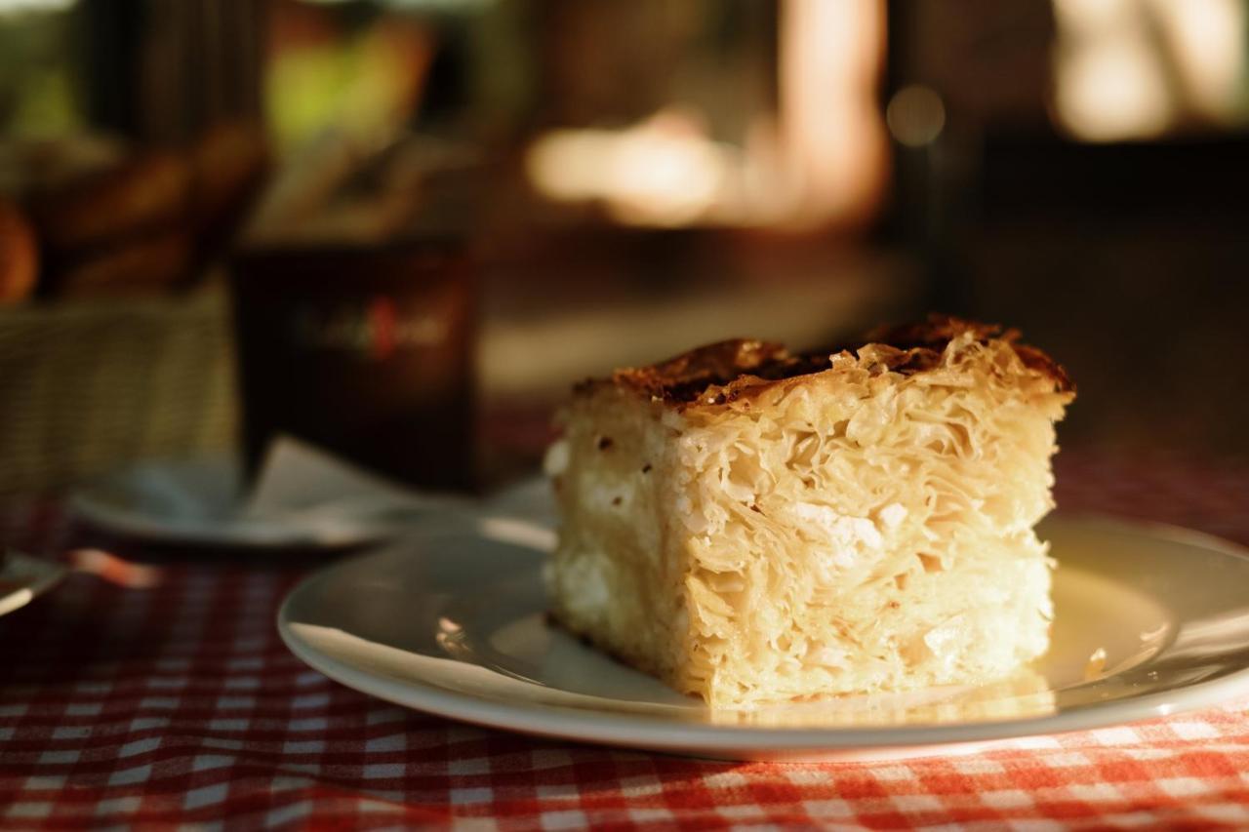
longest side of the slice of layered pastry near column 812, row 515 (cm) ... 10.7
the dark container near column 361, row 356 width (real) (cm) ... 8.1
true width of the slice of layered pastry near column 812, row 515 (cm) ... 7.3
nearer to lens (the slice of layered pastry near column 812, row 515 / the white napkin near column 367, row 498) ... slice of layered pastry
